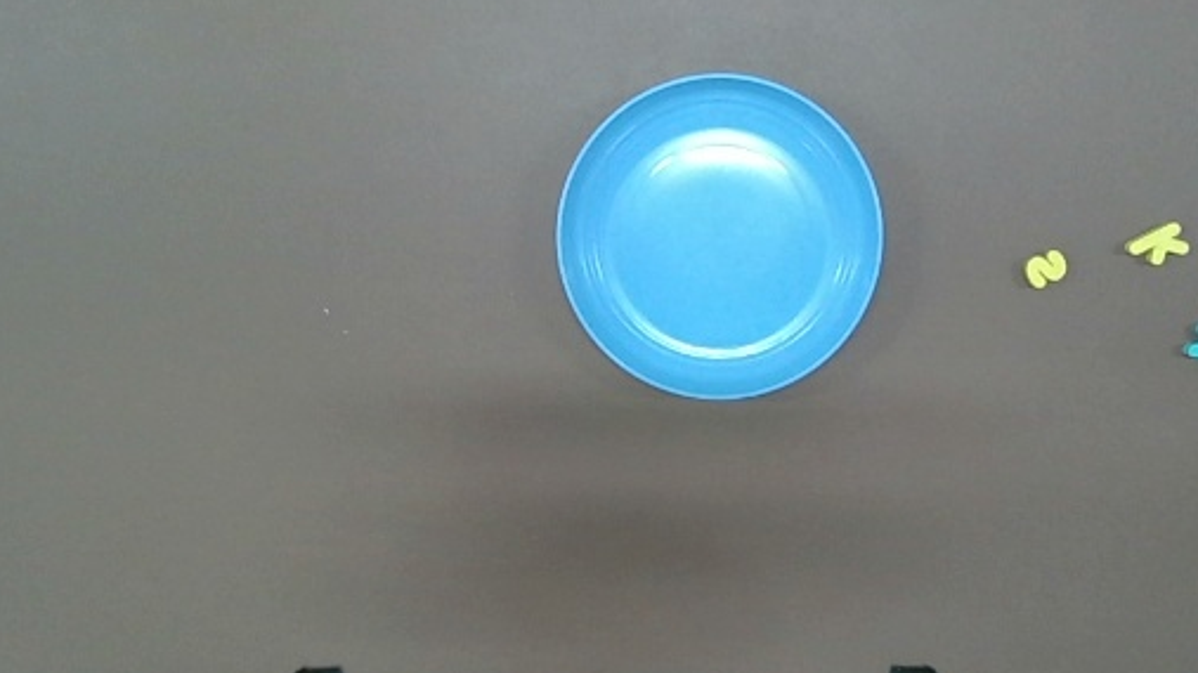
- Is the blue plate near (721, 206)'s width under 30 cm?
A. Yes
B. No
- A. Yes
